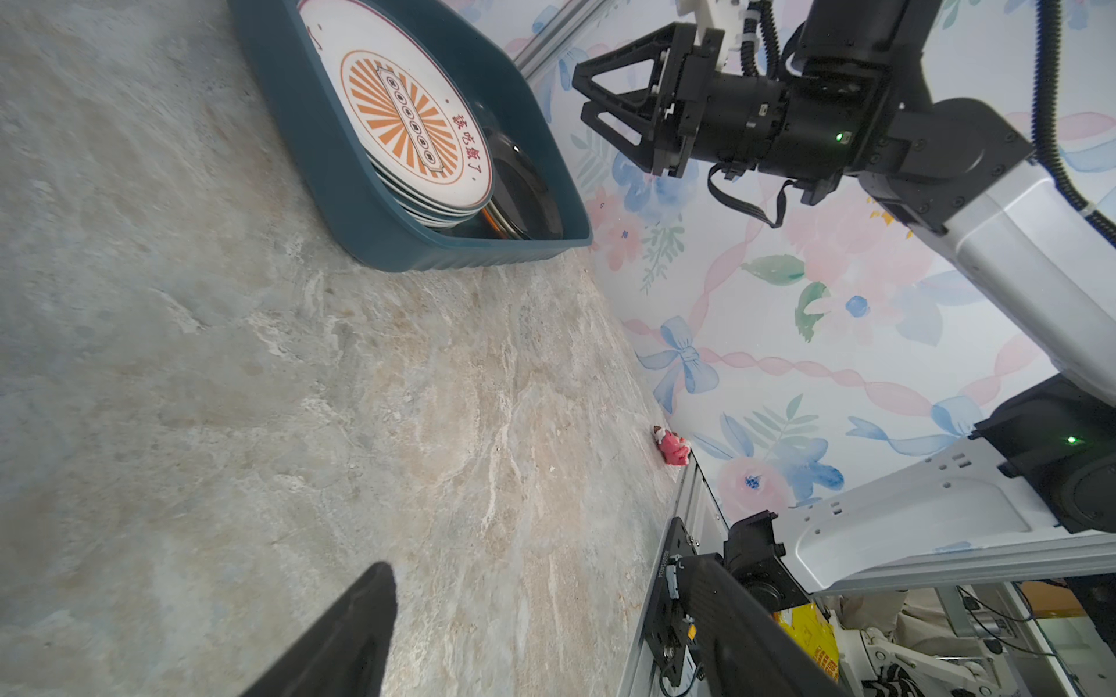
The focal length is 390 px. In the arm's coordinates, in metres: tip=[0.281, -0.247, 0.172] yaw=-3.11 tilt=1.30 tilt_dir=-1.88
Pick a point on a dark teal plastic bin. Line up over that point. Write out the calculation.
Dark teal plastic bin: pixel (374, 228)
Where the gripper would land: (277, 625)
Gap right in the picture: about -0.040 m (as if seen from straight overhead; perspective puts the point's pixel right of the landing spot)
Gap up in the picture: about 0.192 m
Picture right, in the arm's axes = (cos(yaw), sin(yaw)) = (cos(-3.11), sin(-3.11)) = (-1.000, -0.032)
Picture up, in the arm's axes = (-sin(yaw), cos(yaw)) = (0.032, -1.000)
Move = gap right * picture right + gap up * picture up = -0.040 * (-1.000, -0.032) + 0.192 * (0.032, -1.000) = (0.046, -0.191) m
Goal = tip + move = (0.281, -0.247) + (0.046, -0.191) = (0.327, -0.438) m
Distance to move = sqrt(0.046^2 + (-0.191)^2) = 0.196 m
Lined up already (within 0.02 m)? 0.196 >= 0.02, so no
